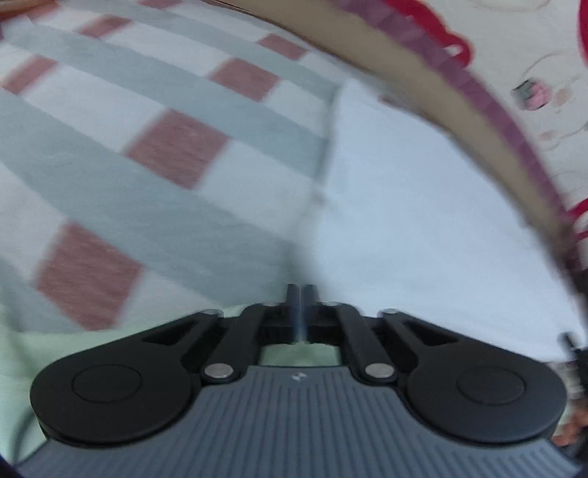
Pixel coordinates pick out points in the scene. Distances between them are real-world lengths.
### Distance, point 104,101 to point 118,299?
It's about 18.8 centimeters.

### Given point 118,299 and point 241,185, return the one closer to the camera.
That's point 118,299.

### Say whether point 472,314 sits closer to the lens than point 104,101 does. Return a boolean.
False

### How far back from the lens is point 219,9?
About 35.1 centimeters.

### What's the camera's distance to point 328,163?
Depth: 25.6 centimeters.

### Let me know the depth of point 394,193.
26.5 centimeters.

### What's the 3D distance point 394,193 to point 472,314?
Somewhere around 15.5 centimeters.

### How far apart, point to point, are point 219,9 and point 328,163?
Roughly 37.9 centimeters in a straight line.

